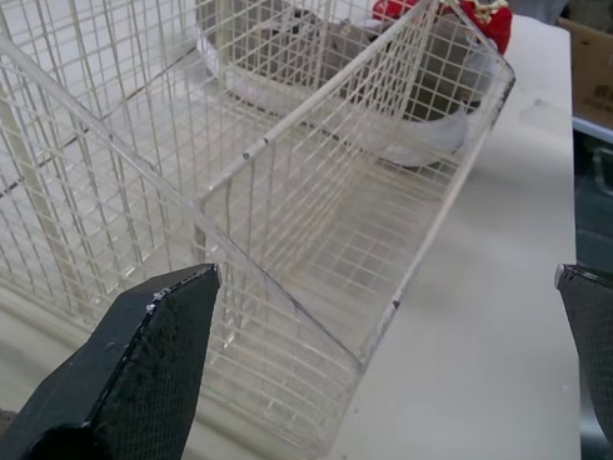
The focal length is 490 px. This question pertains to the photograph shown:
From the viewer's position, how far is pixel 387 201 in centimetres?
37.4

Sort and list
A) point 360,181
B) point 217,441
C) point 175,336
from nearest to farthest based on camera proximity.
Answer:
1. point 175,336
2. point 217,441
3. point 360,181

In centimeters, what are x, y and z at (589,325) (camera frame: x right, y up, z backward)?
(5.1, -1.7, -8.4)

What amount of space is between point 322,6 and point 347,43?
0.116 ft

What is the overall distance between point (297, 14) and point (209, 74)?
0.096 metres

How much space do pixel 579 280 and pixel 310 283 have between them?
0.225m

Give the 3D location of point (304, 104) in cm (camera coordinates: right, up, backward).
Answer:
(0.0, 4.6, -18.2)

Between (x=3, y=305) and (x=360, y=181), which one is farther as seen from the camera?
(x=360, y=181)

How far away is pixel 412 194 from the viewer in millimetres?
386

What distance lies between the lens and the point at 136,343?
0.066 metres

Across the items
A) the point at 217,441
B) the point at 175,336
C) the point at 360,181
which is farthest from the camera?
the point at 360,181

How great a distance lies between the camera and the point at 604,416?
0.078 metres

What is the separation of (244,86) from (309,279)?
0.193 m

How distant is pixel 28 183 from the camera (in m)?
0.185

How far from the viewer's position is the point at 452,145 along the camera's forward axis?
1.336 ft

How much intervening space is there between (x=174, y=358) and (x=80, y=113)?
0.278ft

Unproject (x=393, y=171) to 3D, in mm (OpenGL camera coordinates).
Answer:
(72, 48, -402)

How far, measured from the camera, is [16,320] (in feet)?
0.866

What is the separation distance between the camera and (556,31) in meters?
0.686

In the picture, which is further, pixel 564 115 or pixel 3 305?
pixel 564 115

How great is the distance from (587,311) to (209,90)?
395 mm

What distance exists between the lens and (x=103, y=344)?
2.61 inches
